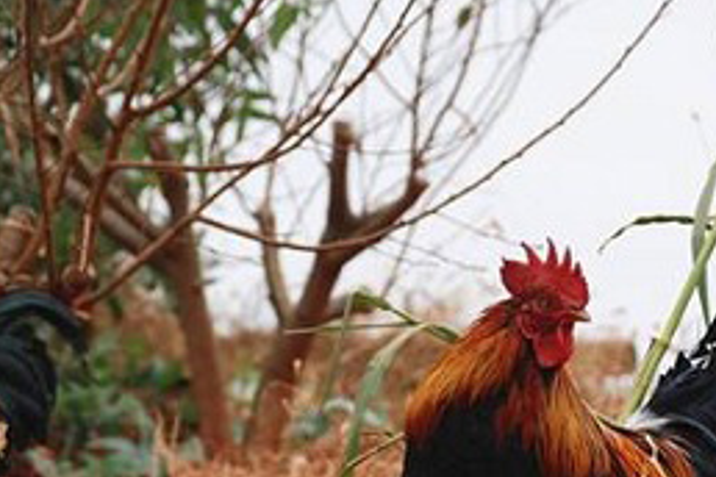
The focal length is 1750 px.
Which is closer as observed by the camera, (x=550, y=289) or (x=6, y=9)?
(x=550, y=289)

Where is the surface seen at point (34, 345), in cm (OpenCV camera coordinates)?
(-121, 40, 661)

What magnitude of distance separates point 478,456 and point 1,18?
506cm

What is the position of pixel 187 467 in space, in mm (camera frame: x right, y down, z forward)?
(-686, 920, 7041)

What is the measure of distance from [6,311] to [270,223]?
139 cm

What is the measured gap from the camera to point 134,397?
9880 mm

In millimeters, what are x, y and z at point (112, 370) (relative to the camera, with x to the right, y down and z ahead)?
(-1468, 791, 10540)

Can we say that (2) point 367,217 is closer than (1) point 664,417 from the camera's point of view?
No

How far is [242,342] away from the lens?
1139 centimetres

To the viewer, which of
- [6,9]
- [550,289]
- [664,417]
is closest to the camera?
[550,289]

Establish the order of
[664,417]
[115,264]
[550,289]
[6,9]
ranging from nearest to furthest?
[550,289], [664,417], [6,9], [115,264]

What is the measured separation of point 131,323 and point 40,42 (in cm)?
571

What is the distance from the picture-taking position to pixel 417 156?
683 centimetres

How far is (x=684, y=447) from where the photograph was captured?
3.56 m

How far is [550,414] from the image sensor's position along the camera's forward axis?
311 cm

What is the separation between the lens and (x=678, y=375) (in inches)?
151

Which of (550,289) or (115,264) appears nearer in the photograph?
(550,289)

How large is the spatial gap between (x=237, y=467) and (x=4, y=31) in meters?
2.31

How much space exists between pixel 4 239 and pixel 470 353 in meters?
3.83

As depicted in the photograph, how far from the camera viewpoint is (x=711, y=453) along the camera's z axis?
359 cm

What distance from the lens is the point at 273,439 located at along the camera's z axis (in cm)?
789

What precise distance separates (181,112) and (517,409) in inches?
205

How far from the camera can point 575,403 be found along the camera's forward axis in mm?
3177
